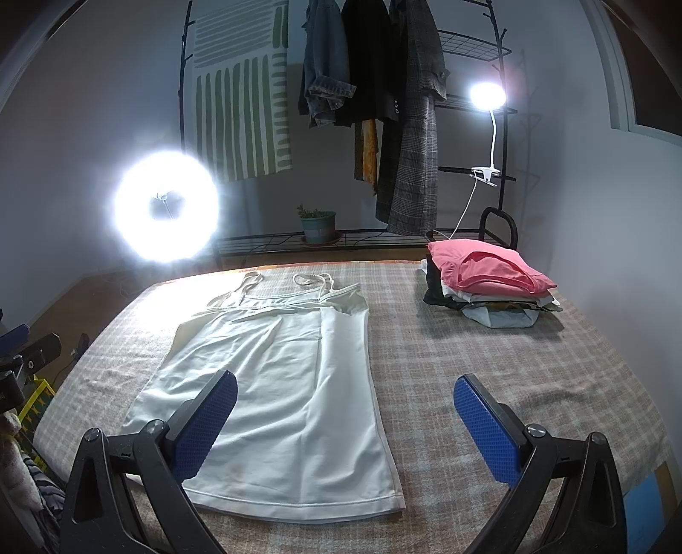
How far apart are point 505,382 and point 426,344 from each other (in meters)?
0.14

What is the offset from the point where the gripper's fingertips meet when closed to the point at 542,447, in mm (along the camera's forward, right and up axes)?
(-76, 61, -11)

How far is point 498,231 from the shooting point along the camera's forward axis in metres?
1.26

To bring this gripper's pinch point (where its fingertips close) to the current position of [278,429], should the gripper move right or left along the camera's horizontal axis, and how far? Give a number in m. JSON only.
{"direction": "left", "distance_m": 0.073}

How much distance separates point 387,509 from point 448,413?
13.8cm

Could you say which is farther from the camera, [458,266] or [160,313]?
[160,313]

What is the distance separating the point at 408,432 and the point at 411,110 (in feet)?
2.68

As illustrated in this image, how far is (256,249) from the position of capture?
1089 mm

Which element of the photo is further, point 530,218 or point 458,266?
point 530,218

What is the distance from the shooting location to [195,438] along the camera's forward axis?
68 millimetres

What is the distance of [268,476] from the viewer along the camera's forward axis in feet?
0.68

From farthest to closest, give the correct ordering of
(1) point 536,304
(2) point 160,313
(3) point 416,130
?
(3) point 416,130 > (2) point 160,313 > (1) point 536,304

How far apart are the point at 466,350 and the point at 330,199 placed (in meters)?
1.32

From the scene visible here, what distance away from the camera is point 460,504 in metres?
0.17

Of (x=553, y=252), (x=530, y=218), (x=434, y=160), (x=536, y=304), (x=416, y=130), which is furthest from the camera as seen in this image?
(x=530, y=218)

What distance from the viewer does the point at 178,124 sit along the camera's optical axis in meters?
0.82

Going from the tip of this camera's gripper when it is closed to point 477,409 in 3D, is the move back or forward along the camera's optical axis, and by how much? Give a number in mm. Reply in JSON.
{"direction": "back", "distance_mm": 42}

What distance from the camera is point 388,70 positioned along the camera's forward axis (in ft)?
1.87

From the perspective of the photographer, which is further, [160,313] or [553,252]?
[553,252]

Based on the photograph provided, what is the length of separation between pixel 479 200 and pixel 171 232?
1.65 meters

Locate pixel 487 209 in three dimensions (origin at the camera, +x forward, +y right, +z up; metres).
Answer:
(1.093, 0.701, 0.413)

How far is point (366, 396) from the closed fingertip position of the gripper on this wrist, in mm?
185

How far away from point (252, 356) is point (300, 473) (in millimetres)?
196

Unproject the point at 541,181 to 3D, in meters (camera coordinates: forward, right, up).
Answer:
(1.008, 1.055, 0.601)

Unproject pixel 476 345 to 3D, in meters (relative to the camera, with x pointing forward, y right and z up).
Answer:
(0.369, 0.208, -0.079)

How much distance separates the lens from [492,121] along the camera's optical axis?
26.08 inches

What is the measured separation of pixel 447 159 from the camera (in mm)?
1305
